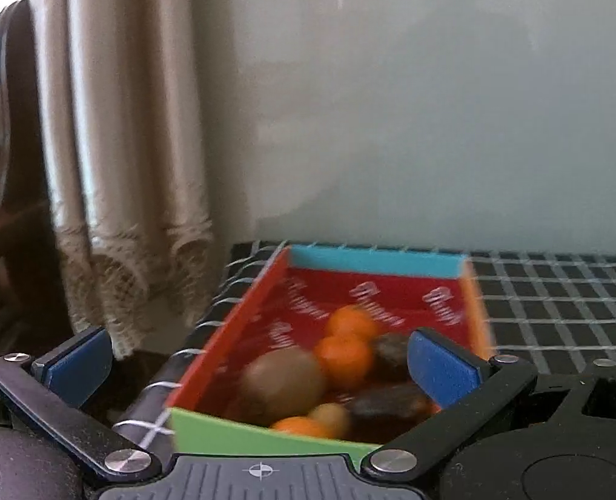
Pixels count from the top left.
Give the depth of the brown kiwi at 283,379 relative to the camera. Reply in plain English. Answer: I'd say 10.4 in.
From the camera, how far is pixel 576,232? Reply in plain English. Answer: Close to 21.7 in.
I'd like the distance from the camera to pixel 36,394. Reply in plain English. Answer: Approximately 3.0 in.
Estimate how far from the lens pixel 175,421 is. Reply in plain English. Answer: Its depth is about 8.3 in.
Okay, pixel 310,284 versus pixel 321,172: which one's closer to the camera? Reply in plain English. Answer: Pixel 310,284.
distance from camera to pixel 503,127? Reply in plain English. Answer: Its depth is about 21.0 in.
